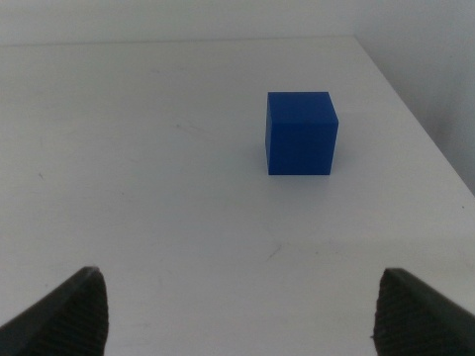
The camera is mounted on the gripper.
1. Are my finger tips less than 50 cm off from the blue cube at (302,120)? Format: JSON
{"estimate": true}
